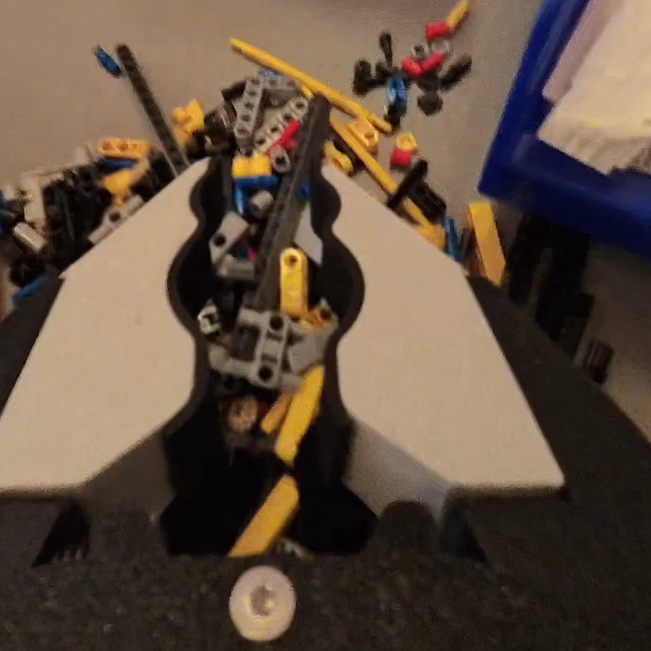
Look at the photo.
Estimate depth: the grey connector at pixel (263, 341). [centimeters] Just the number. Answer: 17.8
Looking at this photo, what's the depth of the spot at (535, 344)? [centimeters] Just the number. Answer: 8.7
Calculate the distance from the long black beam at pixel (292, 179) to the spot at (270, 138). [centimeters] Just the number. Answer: 3.1
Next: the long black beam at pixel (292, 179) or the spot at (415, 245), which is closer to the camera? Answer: spot at (415, 245)
